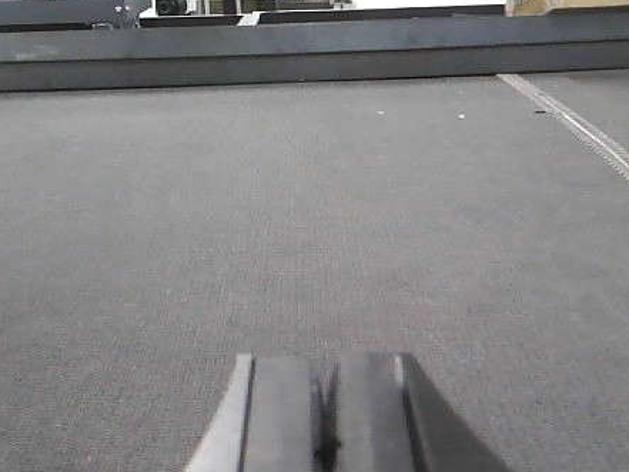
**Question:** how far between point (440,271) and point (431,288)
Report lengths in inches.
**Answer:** About 0.9 inches apart.

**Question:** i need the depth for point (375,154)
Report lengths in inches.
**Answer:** It's 27.6 inches away.

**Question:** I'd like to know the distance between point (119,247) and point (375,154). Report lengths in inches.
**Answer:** ~11.2 inches

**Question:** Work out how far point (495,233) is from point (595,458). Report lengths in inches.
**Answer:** roughly 9.3 inches

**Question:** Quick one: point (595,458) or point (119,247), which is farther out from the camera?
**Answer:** Point (119,247), I'd say.

